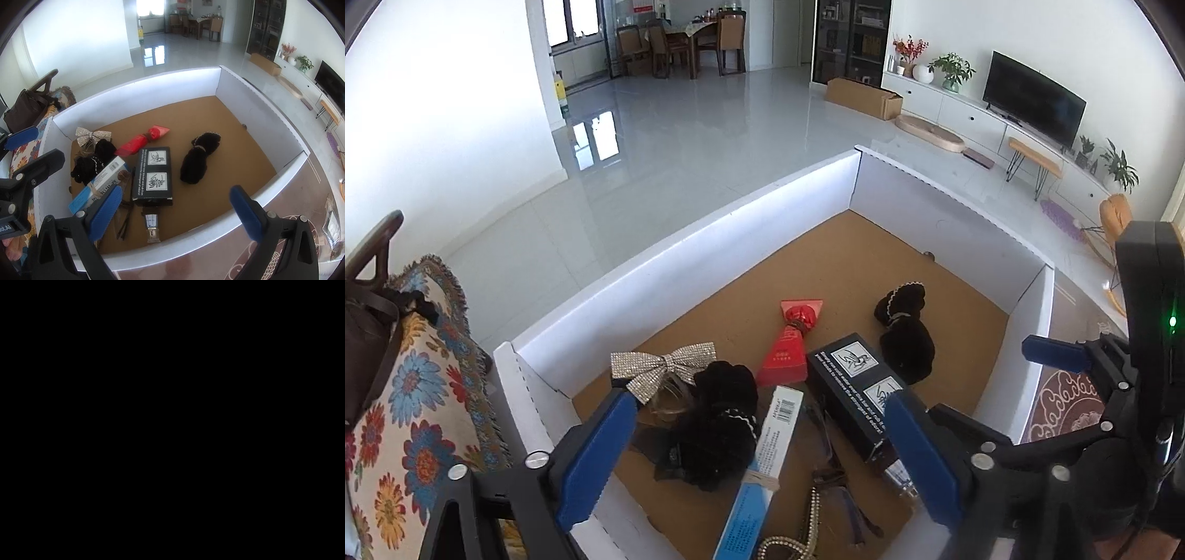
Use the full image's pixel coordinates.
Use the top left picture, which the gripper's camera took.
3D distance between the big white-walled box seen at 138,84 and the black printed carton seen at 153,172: 19.9 cm
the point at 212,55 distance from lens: 203.6 cm
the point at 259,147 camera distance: 27.2 cm
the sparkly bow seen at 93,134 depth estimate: 24.3 cm
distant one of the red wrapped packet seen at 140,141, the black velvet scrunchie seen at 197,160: the red wrapped packet
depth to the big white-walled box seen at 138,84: 26.6 cm
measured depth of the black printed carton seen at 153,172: 20.2 cm
